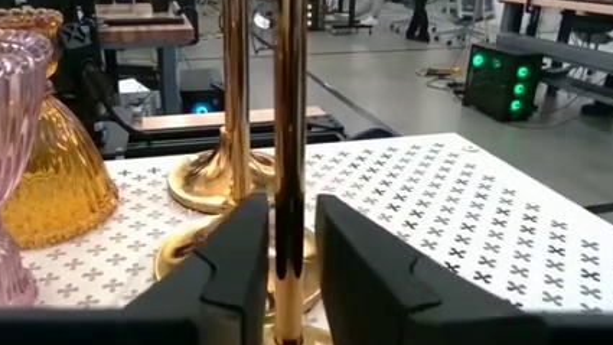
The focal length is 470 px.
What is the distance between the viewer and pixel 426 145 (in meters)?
0.308

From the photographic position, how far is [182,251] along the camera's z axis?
0.616ft

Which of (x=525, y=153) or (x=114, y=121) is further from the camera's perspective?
(x=525, y=153)

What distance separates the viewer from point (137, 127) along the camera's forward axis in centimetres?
68.2

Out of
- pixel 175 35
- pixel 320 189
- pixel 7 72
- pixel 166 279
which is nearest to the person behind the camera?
pixel 166 279

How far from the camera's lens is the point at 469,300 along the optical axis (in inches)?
2.55

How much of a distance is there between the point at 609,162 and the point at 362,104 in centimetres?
161.6

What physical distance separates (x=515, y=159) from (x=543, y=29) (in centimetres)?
152.8

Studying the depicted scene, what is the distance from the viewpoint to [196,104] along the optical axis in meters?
2.217

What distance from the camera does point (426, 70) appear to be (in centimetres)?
463.8

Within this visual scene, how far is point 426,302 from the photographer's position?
0.064m

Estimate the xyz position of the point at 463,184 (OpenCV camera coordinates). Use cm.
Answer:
(8.2, 0.5, 25.7)

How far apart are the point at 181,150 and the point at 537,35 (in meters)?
3.866

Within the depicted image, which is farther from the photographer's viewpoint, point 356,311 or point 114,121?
point 114,121

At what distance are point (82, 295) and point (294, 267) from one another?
10.5cm

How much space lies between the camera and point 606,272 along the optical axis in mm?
195

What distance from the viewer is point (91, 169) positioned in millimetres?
206

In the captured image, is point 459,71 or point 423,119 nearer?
point 423,119

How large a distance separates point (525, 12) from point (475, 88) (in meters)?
0.726

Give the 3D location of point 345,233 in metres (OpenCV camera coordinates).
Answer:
(0.007, 0.011, 0.087)

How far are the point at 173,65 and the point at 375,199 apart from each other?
1783 millimetres

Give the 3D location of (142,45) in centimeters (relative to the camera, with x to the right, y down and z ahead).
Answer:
(-64.1, -49.4, 173.2)

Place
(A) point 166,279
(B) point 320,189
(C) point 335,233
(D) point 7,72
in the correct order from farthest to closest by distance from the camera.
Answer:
(B) point 320,189 → (D) point 7,72 → (C) point 335,233 → (A) point 166,279
